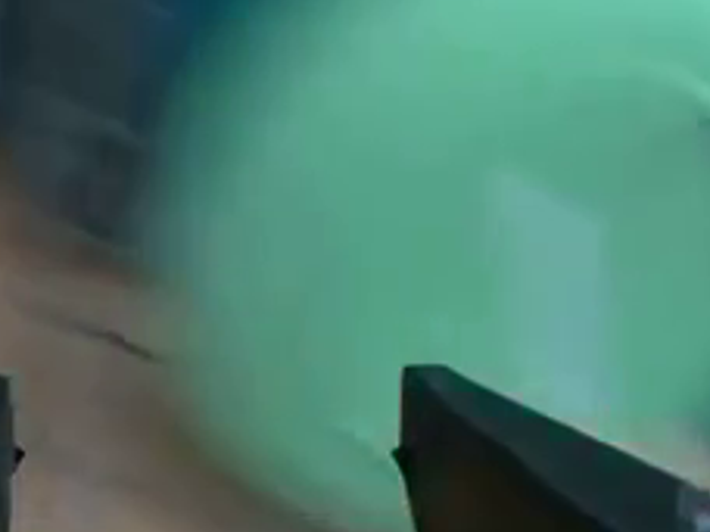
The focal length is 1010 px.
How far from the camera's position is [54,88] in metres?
0.470

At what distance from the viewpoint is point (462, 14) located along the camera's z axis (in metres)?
0.307

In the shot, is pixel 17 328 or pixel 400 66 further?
pixel 17 328

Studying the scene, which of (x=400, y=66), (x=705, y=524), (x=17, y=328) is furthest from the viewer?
(x=17, y=328)

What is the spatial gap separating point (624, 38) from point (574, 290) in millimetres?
82

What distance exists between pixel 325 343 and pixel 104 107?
19.8cm

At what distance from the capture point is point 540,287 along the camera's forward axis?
0.348 m

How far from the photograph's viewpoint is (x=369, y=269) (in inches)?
12.95

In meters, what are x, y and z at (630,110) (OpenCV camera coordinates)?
(0.080, -0.047, 0.330)

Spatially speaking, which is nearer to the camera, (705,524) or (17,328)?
(705,524)

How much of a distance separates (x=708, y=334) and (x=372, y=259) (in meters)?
0.125

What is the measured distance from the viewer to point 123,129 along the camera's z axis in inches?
18.26

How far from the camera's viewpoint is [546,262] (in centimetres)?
34.4

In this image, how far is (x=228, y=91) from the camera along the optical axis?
31.1cm

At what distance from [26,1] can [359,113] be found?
0.264m

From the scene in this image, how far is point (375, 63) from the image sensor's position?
1.008 ft

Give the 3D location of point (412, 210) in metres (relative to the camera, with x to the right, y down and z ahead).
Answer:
(0.016, -0.018, 0.325)

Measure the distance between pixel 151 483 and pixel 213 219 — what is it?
12.5 centimetres

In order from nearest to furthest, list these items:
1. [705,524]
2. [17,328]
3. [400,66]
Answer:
[705,524] < [400,66] < [17,328]

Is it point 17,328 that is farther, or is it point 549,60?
point 17,328

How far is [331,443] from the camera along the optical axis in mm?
358

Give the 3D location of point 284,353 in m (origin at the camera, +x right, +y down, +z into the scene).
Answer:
(-0.024, 0.029, 0.340)

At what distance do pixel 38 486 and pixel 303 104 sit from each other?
0.172 metres
